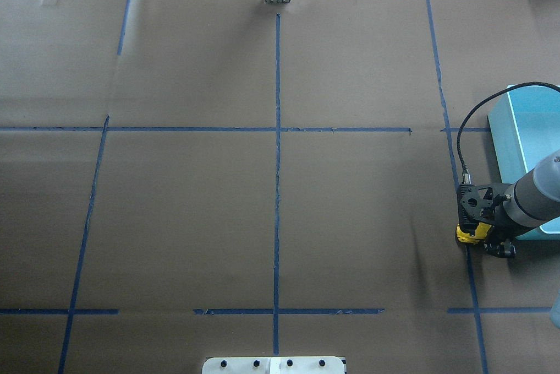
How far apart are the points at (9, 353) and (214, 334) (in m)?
0.382
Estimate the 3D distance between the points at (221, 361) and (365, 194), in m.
0.440
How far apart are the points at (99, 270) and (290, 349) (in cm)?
41.6
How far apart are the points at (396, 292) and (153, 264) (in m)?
0.496
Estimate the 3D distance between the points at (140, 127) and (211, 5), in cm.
39.1
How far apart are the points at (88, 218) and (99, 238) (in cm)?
5.4
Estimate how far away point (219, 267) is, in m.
0.789
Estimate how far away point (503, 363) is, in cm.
73.0
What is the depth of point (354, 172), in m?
0.862
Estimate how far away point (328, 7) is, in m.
1.026
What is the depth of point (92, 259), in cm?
79.0
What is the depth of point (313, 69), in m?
0.963
